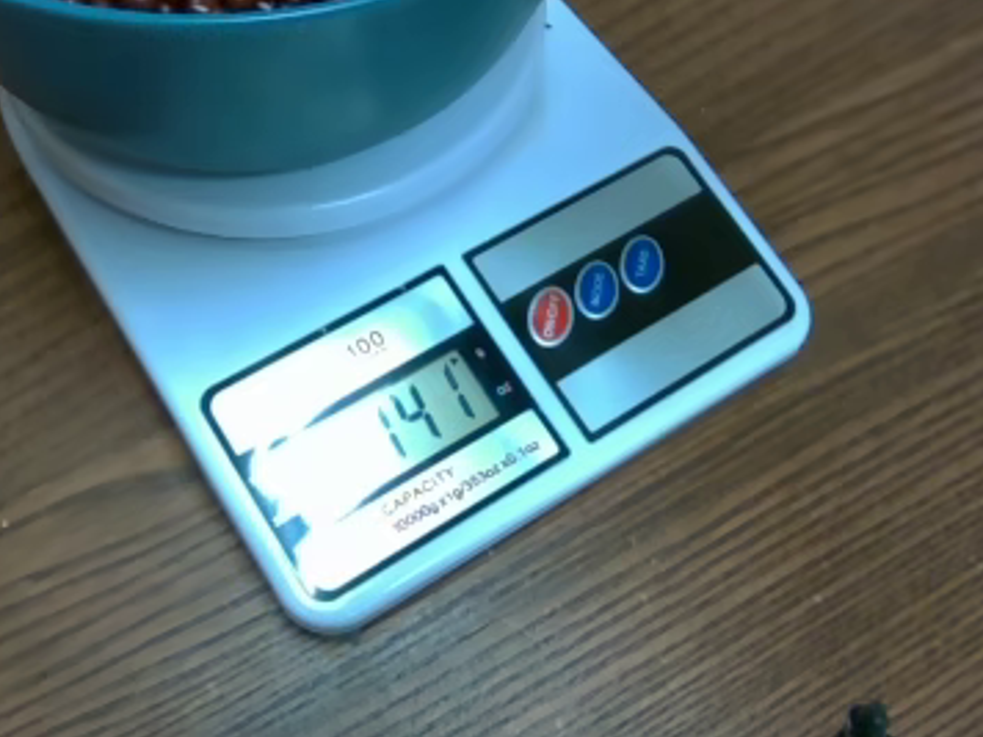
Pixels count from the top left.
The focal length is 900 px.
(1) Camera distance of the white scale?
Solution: about 215 millimeters
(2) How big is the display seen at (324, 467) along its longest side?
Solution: about 55 millimeters
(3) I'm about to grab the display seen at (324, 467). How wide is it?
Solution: about 20 millimeters
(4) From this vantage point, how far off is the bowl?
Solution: about 159 millimeters
